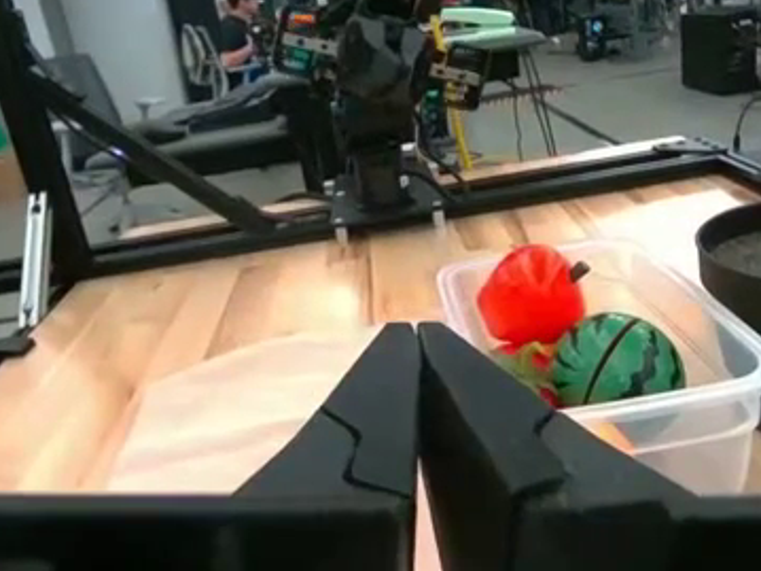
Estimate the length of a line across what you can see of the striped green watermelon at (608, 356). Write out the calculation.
Physical span ≈ 5.7 cm
Edge pixels: (551, 367), (672, 345)
Span in pixels = √((672 - 551)² + (367 - 345)²) = 123 px
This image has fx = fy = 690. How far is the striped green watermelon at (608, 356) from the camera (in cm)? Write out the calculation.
Depth = focal length × physical span / span in pixels = 690 × 5.7 / 123 = 32.0 cm
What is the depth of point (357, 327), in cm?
56.0
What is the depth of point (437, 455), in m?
0.088
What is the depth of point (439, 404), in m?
0.085
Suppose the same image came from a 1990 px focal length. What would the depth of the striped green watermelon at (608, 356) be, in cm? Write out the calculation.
Depth = focal length × physical span / span in pixels = 1990 × 5.7 / 123 = 92.2 cm
